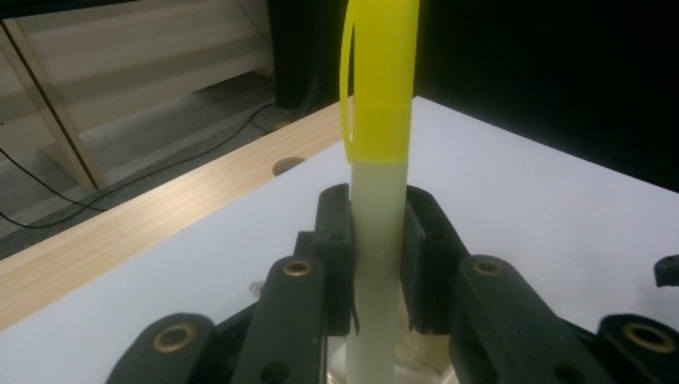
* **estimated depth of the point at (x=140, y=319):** 25.7 centimeters.
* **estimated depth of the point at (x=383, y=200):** 8.7 centimeters.
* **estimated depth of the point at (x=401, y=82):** 7.7 centimeters.
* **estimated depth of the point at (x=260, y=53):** 173.5 centimeters.
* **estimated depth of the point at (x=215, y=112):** 185.5 centimeters.
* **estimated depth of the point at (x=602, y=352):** 5.6 centimeters.
